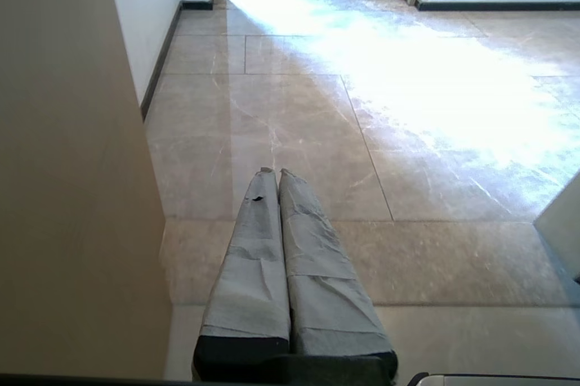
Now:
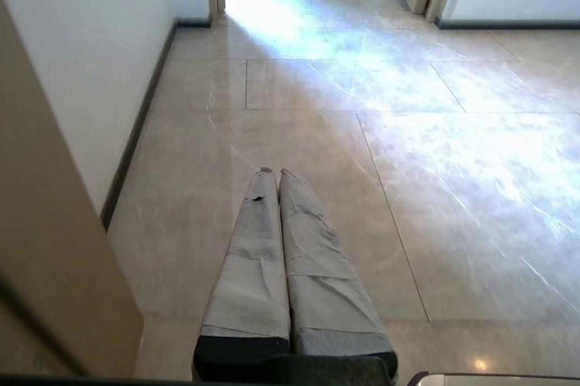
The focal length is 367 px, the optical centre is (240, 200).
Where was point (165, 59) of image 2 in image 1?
[173, 35]
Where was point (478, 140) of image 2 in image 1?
[445, 97]
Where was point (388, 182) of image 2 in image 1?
[365, 127]
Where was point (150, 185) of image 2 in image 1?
[165, 129]
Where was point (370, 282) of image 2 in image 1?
[348, 195]
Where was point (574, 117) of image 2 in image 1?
[530, 79]
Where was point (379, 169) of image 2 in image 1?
[359, 117]
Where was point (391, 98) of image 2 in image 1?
[372, 65]
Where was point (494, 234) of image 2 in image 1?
[451, 163]
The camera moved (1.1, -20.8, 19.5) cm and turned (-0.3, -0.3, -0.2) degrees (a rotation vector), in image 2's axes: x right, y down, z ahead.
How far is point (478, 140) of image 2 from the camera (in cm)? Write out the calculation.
In image 1: (445, 97)
Lens distortion: small
With the camera's turn undone = (445, 97) rotated by (0.3, 0.3, 0.2) degrees = (448, 95)
Shift in y = 95 - 140 = -45 px
Pixels from centre = 95 - 200 = -105 px
Depth = (focal length · move down - pixels from centre · move ahead) / shift = (367 · (-20.8) - (-105) · 19.5) / (-45) = (-7633.6 - (-2047.5)) / (-45) = -5586.1 / (-45) = 124.1 cm
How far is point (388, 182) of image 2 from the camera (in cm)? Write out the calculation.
In image 1: (365, 127)
Lens distortion: small
With the camera's turn undone = (365, 127) rotated by (0.3, 0.3, 0.2) degrees = (368, 125)
Shift in y = 125 - 182 = -57 px
Pixels from centre = 125 - 200 = -75 px
Depth = (focal length · move down - pixels from centre · move ahead) / shift = (367 · (-20.8) - (-75) · 19.5) / (-57) = (-7633.6 - (-1462.5)) / (-57) = -6171.1 / (-57) = 108.3 cm
